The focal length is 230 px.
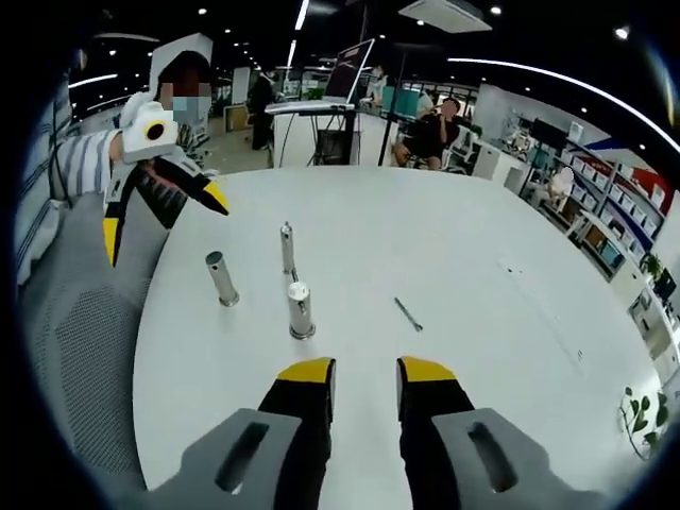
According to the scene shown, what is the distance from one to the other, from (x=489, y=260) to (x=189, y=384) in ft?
1.560

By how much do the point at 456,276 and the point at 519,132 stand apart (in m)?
4.849

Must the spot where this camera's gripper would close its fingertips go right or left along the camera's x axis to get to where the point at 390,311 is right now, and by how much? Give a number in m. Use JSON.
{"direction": "right", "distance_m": 0.038}

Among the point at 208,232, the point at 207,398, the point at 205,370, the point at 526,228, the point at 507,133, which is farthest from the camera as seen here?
the point at 507,133

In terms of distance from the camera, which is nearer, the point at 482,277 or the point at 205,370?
the point at 205,370

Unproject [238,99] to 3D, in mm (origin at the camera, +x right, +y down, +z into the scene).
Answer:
(-2568, -3572, 3547)

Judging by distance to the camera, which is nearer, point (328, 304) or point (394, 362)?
point (394, 362)

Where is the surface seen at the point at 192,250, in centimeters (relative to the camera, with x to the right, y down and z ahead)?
(-24.6, -1.5, 27.9)

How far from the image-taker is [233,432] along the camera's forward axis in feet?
0.152

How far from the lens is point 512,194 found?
2.571 ft

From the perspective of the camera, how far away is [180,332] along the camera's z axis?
0.605 ft

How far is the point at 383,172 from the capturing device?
2.011ft

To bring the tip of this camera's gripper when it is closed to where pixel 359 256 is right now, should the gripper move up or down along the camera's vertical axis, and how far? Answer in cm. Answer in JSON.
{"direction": "up", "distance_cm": 6.7}

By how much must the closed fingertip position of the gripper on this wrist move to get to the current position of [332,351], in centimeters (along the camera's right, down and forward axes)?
(-2.6, 2.7, 8.3)

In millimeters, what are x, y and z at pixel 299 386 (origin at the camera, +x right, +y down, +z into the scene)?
(-23, 53, 82)

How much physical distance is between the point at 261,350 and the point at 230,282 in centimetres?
7.9

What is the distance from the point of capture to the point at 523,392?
0.177m

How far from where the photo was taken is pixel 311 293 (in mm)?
259

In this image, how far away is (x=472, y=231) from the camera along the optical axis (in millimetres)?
436

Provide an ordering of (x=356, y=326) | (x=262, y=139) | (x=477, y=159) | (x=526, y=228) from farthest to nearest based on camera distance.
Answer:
(x=262, y=139) > (x=477, y=159) > (x=526, y=228) > (x=356, y=326)

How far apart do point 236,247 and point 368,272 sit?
0.641 ft

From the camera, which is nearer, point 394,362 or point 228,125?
point 394,362

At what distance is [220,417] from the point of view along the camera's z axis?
135 millimetres

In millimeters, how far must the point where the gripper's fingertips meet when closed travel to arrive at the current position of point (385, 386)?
86

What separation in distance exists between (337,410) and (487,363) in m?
0.176

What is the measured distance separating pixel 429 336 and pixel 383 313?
60mm

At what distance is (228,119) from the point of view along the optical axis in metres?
3.728
